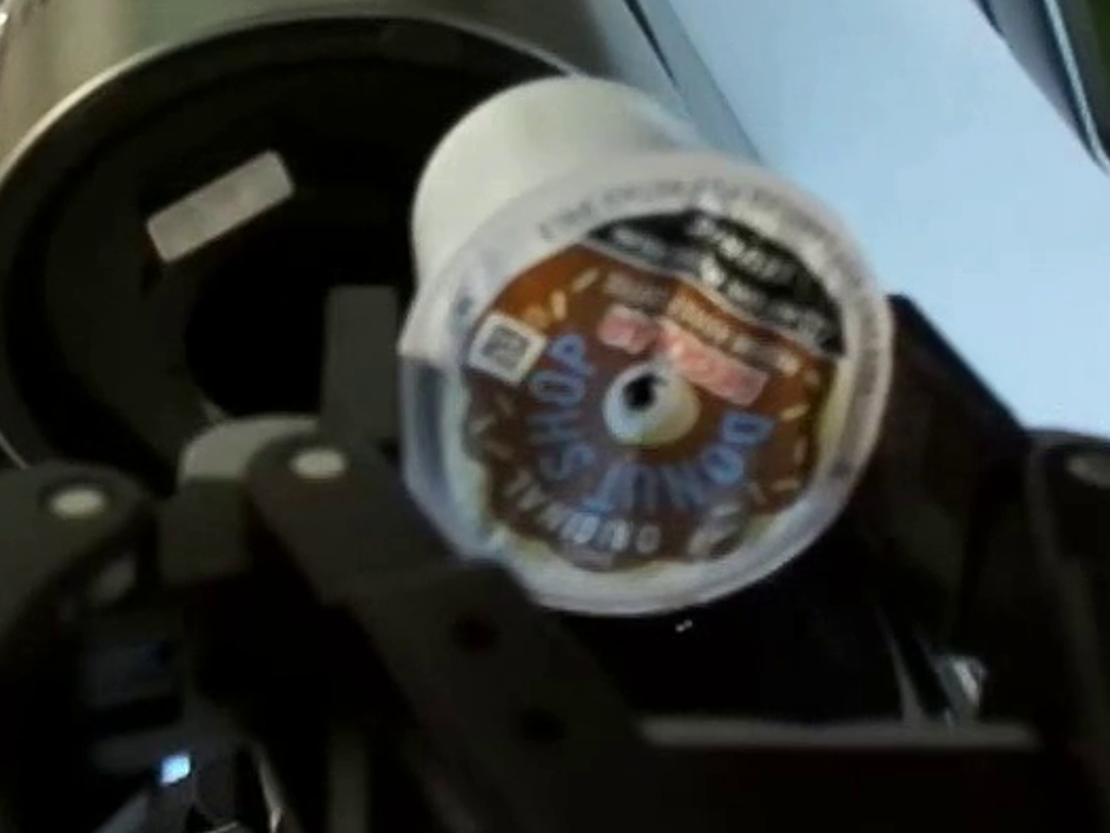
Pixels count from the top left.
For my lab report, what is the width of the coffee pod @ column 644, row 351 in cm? 4.7
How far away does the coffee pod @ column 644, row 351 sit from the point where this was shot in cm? 14.8
